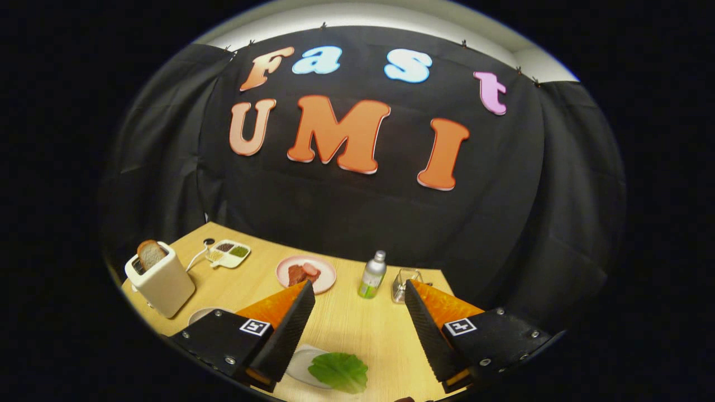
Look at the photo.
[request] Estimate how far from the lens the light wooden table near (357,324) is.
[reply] 38.0 centimeters
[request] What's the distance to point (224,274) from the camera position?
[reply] 42.7 centimeters
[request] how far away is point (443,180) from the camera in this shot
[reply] 62.9 centimeters
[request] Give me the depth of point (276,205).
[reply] 76.4 centimeters
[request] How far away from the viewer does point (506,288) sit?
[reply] 67.1 centimeters
